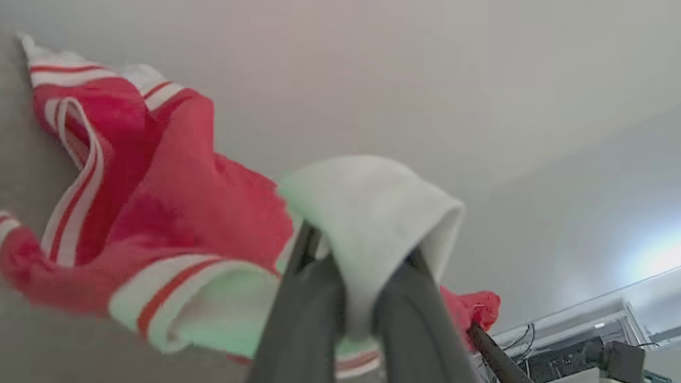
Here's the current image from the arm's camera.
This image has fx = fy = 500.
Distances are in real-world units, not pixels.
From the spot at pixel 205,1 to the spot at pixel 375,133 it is 24.8 centimetres.
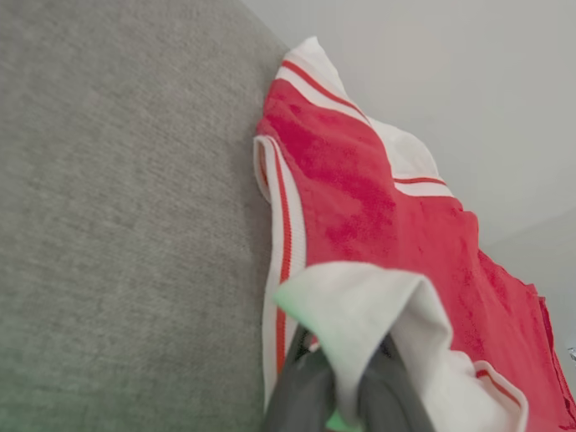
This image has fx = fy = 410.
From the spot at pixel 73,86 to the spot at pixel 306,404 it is 10.9 centimetres.
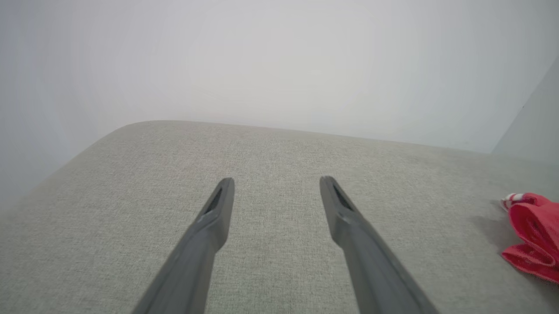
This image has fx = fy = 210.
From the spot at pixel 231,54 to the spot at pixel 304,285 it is 53.8 centimetres.
